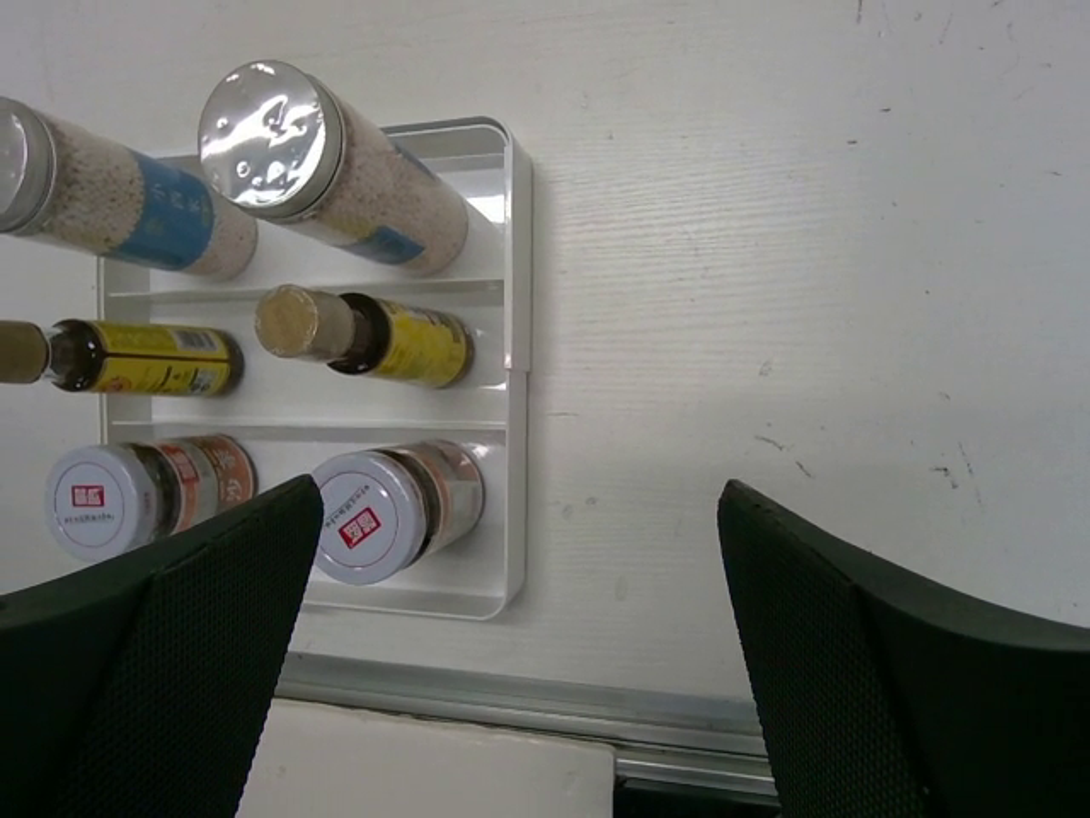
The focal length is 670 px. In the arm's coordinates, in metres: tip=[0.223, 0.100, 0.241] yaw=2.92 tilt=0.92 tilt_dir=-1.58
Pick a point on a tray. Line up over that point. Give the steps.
Tray: at (520, 256)
Spot straight below the gripper: (642, 451)
Gap right in the picture ≈ -0.065 m
Gap up in the picture ≈ 0.105 m
Picture right, in the arm's axes = (cos(yaw), sin(yaw)) = (cos(2.92), sin(2.92)) = (-0.976, 0.220)
Picture up, in the arm's axes = (-sin(yaw), cos(yaw)) = (-0.220, -0.976)
Move = gap right × picture right + gap up × picture up = -0.065 × (-0.976, 0.220) + 0.105 × (-0.220, -0.976) = (0.040, -0.117) m
Goal = tip + move = (0.223, 0.100) + (0.040, -0.117) = (0.263, -0.017) m
Distance to move = √(0.040² + (-0.117)²) = 0.124 m
Lined up already (within 0.02 m)? 0.124 ≥ 0.02, so no
